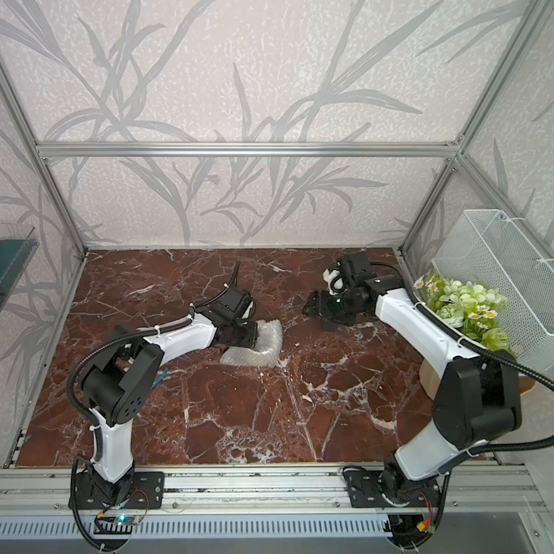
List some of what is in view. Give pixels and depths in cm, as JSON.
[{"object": "blue garden fork wooden handle", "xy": [164, 371], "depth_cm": 92.3}, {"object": "green card in tray", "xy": [9, 261], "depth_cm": 69.6}, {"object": "white wire mesh basket", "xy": [540, 323], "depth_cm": 60.3}, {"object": "aluminium base rail", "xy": [35, 490], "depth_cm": 76.5}]
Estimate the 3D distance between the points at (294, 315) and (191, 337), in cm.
51.3
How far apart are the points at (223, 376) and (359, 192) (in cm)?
72.3
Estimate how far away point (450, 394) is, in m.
0.466
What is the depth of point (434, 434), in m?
0.544
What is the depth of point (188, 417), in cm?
85.6
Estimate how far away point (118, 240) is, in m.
1.244
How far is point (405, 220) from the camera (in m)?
1.190
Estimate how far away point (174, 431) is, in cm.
83.6
